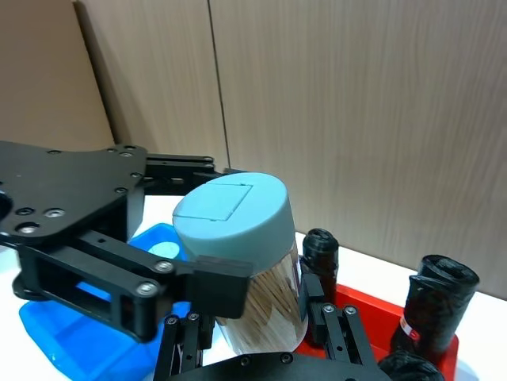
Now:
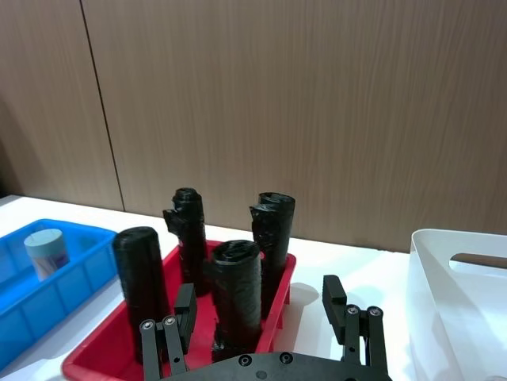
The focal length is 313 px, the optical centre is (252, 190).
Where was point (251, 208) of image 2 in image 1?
[411, 279]
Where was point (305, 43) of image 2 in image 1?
out of view
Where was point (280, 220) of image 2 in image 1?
[453, 303]
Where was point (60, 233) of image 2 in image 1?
[178, 250]
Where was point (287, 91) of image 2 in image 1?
[462, 100]
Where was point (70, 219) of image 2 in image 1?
hidden
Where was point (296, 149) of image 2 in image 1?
[460, 176]
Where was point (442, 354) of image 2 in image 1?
out of view
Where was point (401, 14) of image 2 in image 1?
out of view
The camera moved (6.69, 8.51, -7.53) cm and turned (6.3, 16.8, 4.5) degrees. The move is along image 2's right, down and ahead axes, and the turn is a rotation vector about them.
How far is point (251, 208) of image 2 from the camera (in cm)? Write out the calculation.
Match in image 1: (411, 279)
Lens distortion: small
Corrected for the turn = (411, 279) rotated by (-6.3, -16.8, -4.5) degrees = (318, 298)
Shift in y = 298 - 208 = 90 px
Pixels from centre = 298 - 190 = 108 px
Depth = (focal length × move down - pixels from centre × move ahead) / shift = (313 × 8.51 - 108 × (-7.53)) / 90 = (2663.63 - (-813.24)) / 90 = 3476.87 / 90 = 38.6 cm
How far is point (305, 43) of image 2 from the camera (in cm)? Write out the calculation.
Match in image 1: out of view, so can't triangulate
Depth ≈ 47.9 cm
